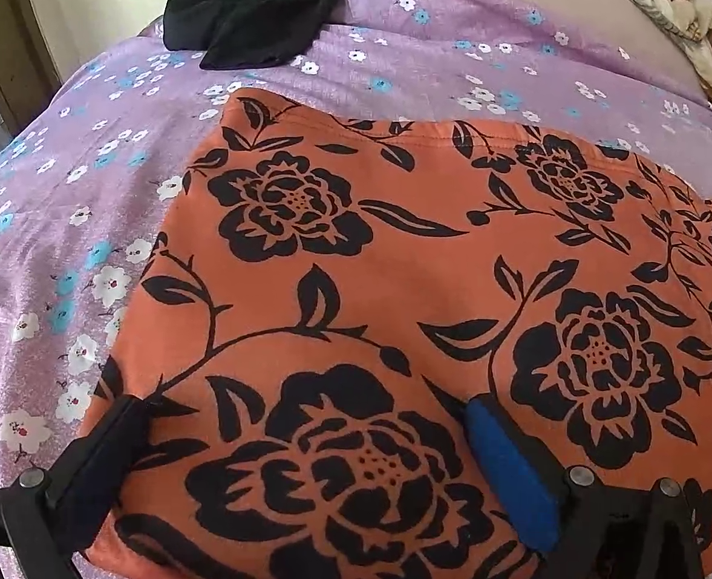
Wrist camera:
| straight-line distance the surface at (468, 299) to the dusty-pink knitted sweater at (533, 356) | No dusty-pink knitted sweater visible. |
| closest between the surface at (440, 556) and the surface at (336, 279) | The surface at (440, 556). |
| crumpled black garment (x, y) | (258, 5) |
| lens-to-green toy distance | Green toy not visible. |
| the surface at (76, 89) compared to the surface at (97, 219), nearer | The surface at (97, 219). |
| the purple flowered bedsheet at (2, 298) camera range | 14.9 cm. |
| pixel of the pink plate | Pink plate not visible. |
| spatial distance the surface at (253, 369) to the orange floral garment at (426, 298) | 6.7 cm. |
